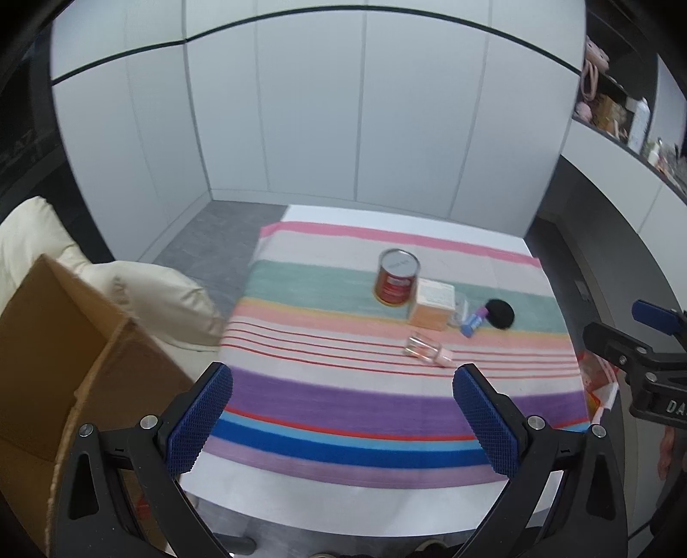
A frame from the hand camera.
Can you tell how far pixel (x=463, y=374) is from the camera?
Somewhere near 9.8 centimeters.

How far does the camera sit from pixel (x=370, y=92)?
The camera is 84.3 centimeters from pixel (x=370, y=92).

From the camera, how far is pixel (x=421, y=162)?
It's about 102.7 centimeters away.

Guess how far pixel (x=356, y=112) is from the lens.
It's about 92.3 centimeters away.

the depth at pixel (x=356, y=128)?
The depth is 98.1 centimeters.

